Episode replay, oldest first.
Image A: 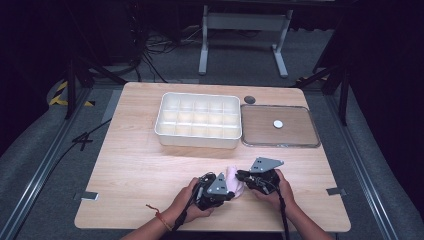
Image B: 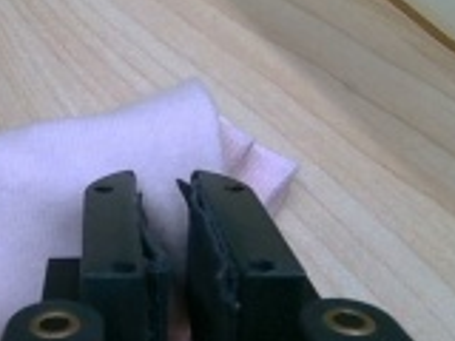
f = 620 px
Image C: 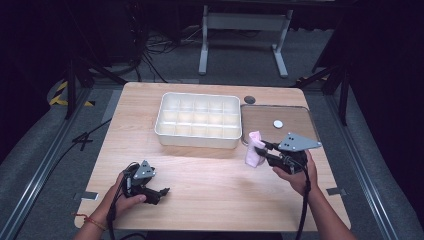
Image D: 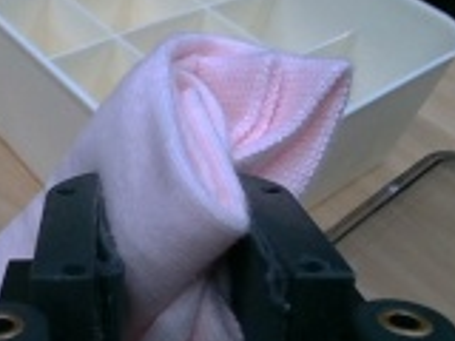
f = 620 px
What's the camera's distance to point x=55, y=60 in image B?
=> ~155mm
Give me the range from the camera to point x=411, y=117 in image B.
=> ~165mm
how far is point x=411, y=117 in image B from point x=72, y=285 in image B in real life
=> ~114mm
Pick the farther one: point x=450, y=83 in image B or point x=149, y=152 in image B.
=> point x=450, y=83 in image B
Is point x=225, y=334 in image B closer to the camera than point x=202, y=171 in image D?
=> yes
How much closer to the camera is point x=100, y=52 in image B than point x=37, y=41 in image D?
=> 176mm
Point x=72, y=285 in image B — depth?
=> ~75mm
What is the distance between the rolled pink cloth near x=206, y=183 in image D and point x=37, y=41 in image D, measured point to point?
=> ~277mm
